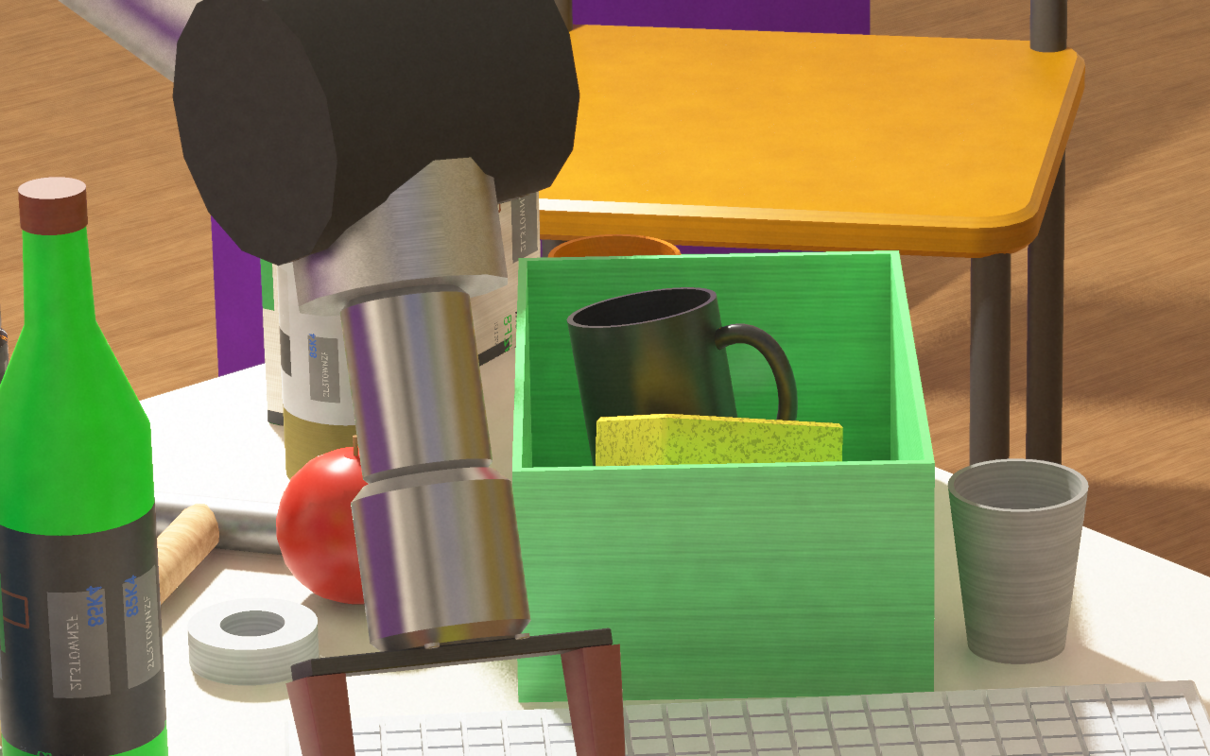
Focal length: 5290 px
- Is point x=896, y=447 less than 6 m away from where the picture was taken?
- Yes.
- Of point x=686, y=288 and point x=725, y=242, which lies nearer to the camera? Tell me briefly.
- Should be point x=686, y=288.
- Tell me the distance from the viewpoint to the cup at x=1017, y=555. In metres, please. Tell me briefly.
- It's roughly 2.55 m from the lens.
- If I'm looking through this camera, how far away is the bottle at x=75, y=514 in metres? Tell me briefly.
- It's about 2.36 m away.
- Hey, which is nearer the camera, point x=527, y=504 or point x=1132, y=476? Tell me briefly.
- point x=527, y=504
